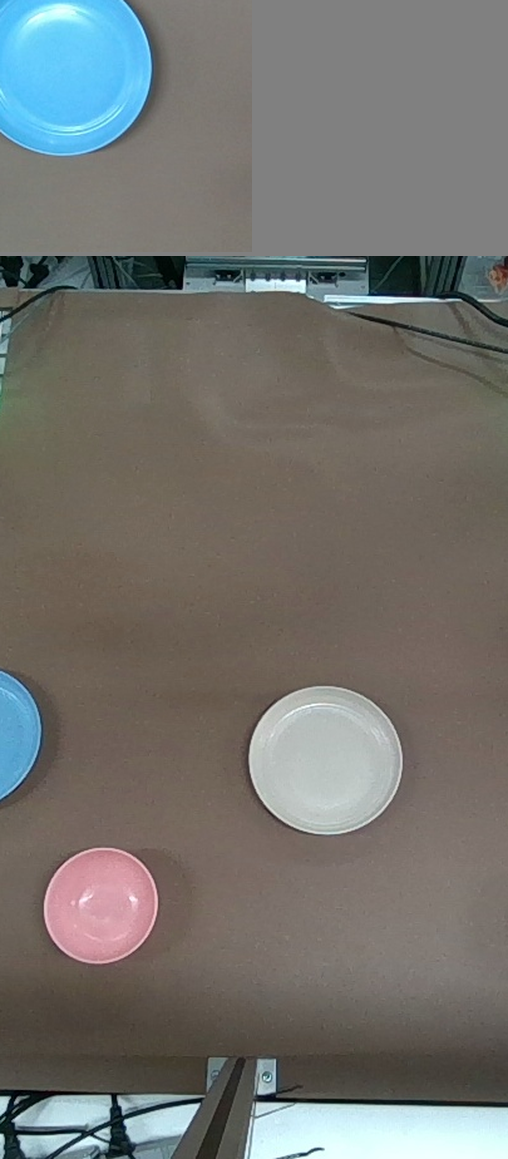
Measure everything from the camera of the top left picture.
From this vantage point, how far off is the blue plate @ (x=58, y=63)?
It's 56.2 centimeters away.
Camera-to-pixel (x=168, y=232) range?
That's 60.4 centimeters.
Report the depth value at pixel (x=55, y=119).
It's roughly 57.8 centimeters from the lens.
